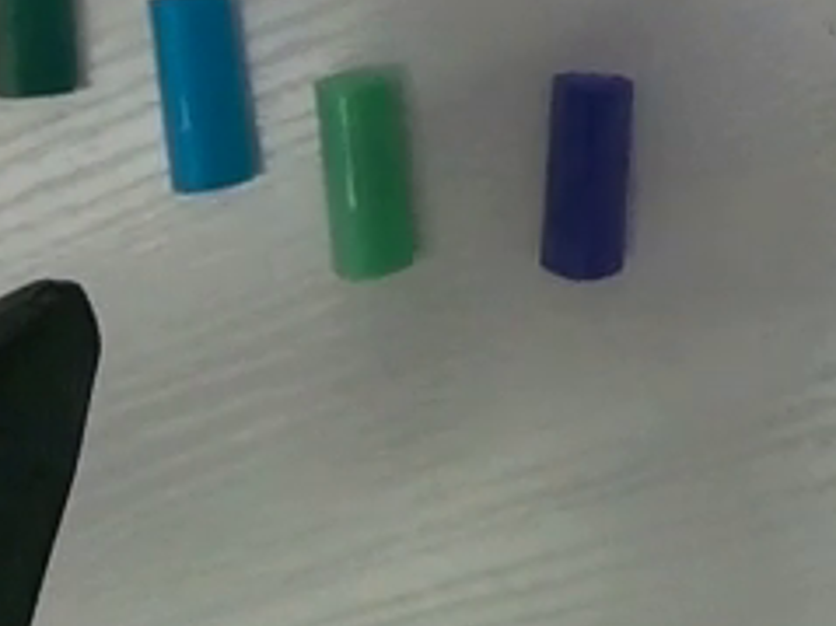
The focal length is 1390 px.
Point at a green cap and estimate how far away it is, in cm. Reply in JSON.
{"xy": [358, 103], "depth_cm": 20.9}
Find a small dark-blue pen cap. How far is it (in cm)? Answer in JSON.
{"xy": [589, 103], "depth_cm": 20.6}
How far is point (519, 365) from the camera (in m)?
0.219
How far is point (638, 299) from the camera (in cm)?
21.6
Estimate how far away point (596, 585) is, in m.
0.222
